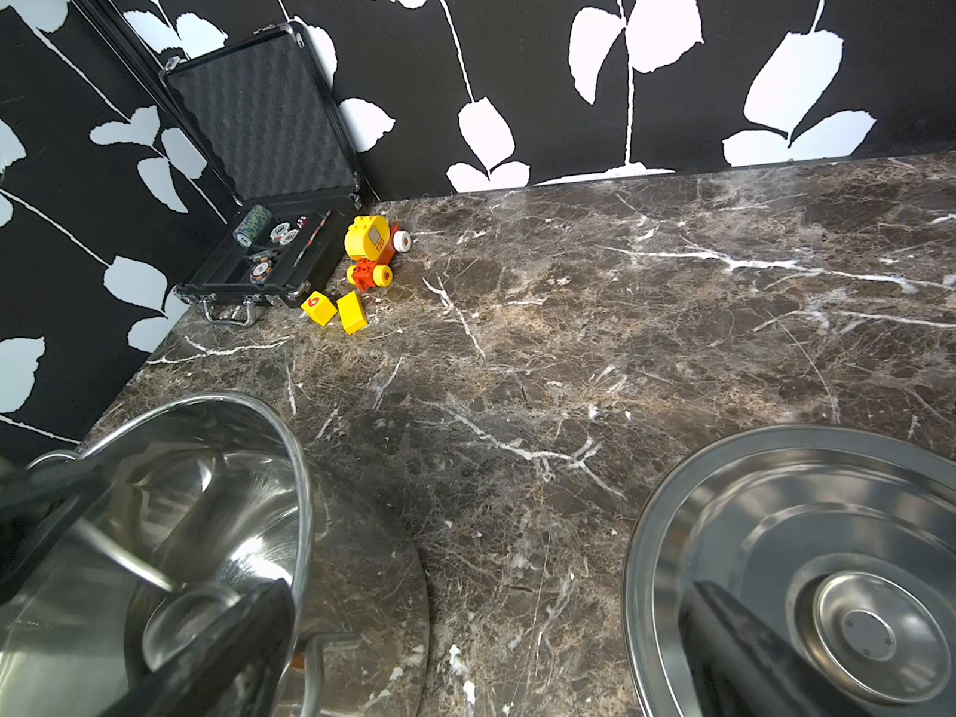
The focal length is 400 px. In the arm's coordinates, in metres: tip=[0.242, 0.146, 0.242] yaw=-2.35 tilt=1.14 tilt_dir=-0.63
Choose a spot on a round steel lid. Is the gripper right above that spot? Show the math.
Round steel lid: at (886, 558)
Where the gripper would land: (588, 665)
Error right in the image ~ 0.186 m
Error up in the image ~ 0.048 m
Image right, in the arm's axes = (cos(yaw), sin(yaw)) = (cos(-2.35), sin(-2.35)) = (-0.703, -0.711)
Image up, in the arm's axes = (-sin(yaw), cos(yaw)) = (0.711, -0.703)
Move = error right * image right + error up * image up = 0.186 * (-0.703, -0.711) + 0.048 * (0.711, -0.703) = (-0.097, -0.166) m
New position = tip + move = (0.242, 0.146) + (-0.097, -0.166) = (0.145, -0.020) m
Distance to move = sqrt((-0.097)**2 + (-0.166)**2) = 0.192 m
Lined up (within 0.02 m)? 0.192 >= 0.02, so no
